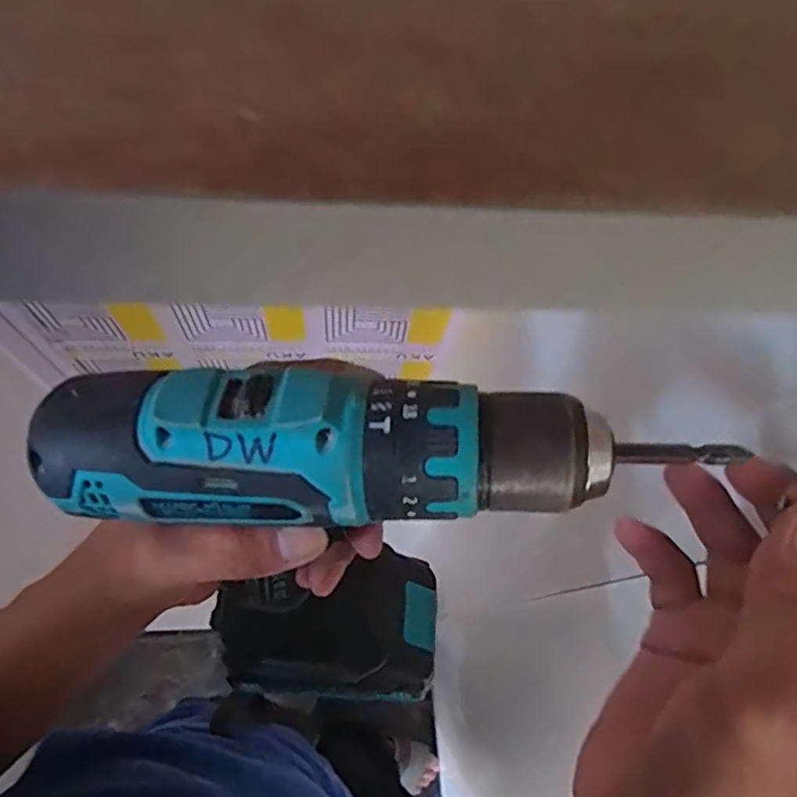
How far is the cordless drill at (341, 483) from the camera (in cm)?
26.2
